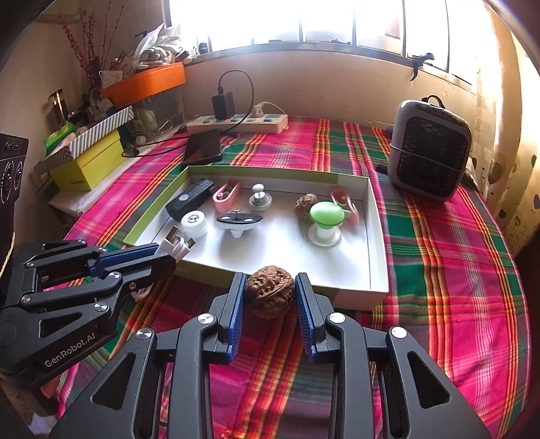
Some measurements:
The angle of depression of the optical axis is 44 degrees.
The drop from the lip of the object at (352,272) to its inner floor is 1.4 inches.
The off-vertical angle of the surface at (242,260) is 90 degrees.
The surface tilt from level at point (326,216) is 5 degrees.
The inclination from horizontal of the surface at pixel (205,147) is 1 degree.
